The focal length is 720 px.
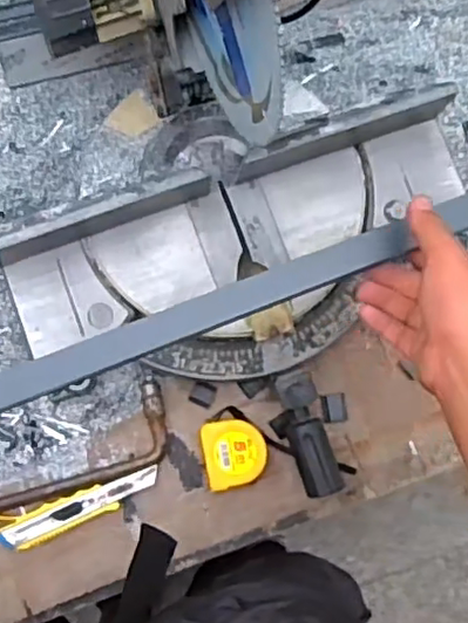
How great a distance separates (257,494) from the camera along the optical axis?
774 millimetres

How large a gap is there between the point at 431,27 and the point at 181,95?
1.124 ft

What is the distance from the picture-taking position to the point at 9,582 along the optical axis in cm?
72.6

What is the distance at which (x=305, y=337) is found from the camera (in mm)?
750

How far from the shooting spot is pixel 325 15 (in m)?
0.83

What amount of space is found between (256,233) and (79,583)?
405mm

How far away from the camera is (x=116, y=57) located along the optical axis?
2.653 feet

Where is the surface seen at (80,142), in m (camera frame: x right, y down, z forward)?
(-0.173, -0.188, 0.789)

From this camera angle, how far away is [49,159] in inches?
31.10

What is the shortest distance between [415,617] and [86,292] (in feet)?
3.74

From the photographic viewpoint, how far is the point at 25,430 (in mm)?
756

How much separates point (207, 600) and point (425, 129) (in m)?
0.55

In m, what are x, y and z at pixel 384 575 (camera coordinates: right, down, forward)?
(0.300, 0.542, 1.500)

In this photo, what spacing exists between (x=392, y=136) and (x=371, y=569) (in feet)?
3.37

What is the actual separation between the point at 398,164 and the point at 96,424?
0.42m

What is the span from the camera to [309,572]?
910 mm

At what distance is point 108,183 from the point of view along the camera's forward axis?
2.363 ft

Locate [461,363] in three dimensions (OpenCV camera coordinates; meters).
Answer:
(0.148, 0.035, 0.492)
